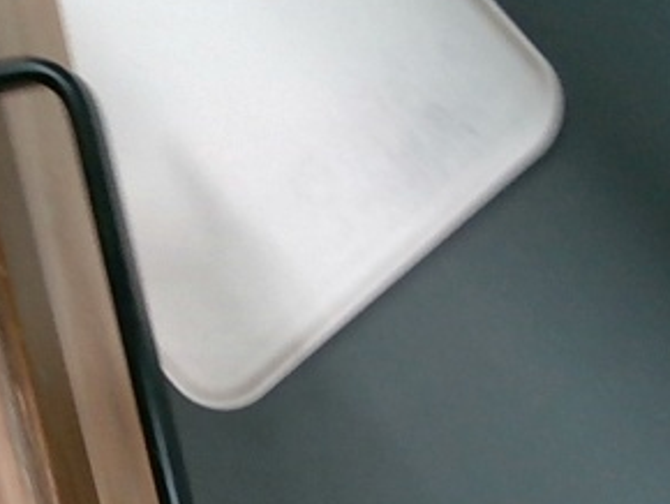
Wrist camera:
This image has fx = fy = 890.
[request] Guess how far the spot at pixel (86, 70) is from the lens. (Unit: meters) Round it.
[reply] Approximately 0.50 meters.
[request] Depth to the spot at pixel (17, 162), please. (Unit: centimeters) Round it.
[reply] The depth is 21 centimeters.
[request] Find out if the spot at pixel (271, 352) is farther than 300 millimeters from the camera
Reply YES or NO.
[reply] YES
